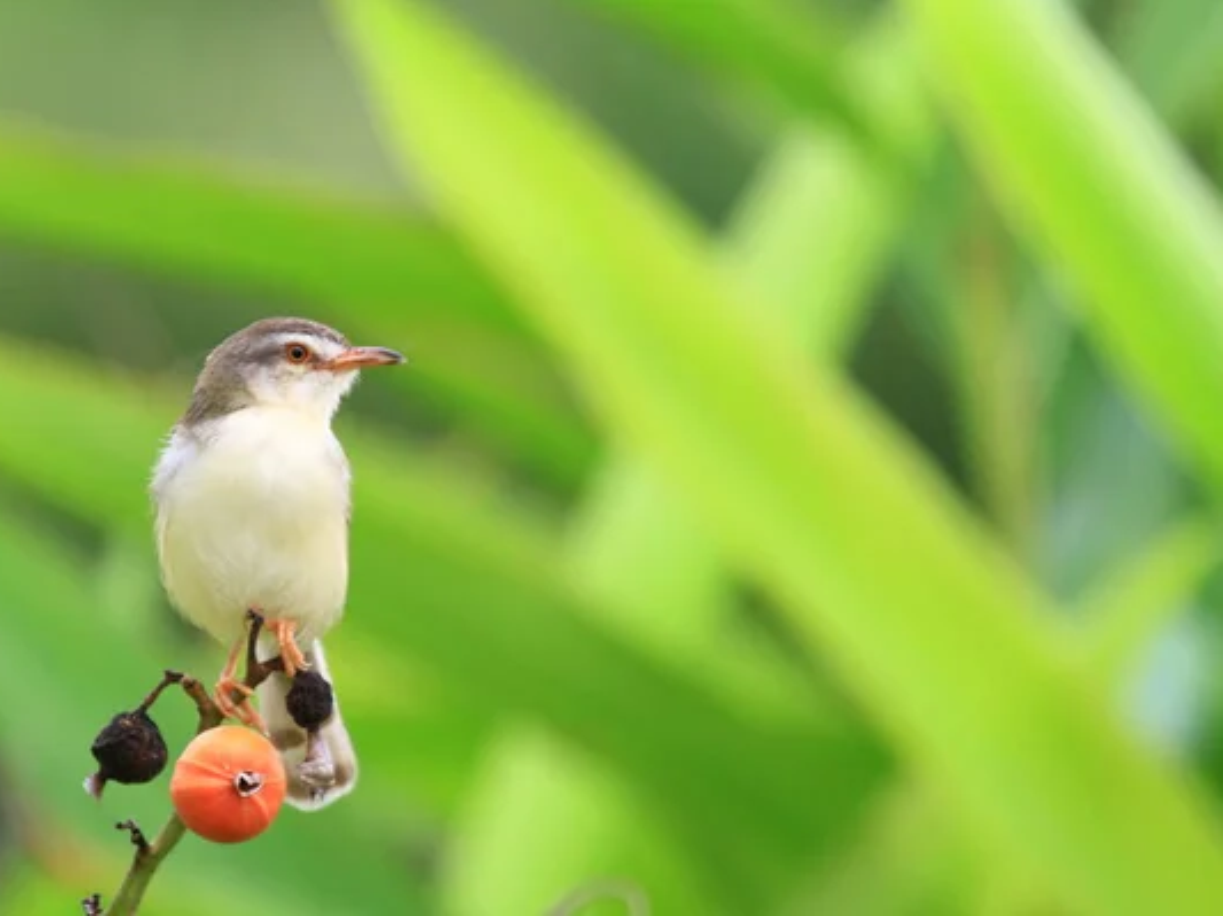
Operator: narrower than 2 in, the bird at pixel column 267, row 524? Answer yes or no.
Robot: yes
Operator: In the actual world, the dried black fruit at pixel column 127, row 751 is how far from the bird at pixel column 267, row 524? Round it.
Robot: about 2 in
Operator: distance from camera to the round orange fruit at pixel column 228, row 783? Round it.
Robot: about 26 in
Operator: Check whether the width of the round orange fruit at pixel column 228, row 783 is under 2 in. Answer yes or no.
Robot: yes
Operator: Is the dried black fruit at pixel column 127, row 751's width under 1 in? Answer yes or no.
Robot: yes
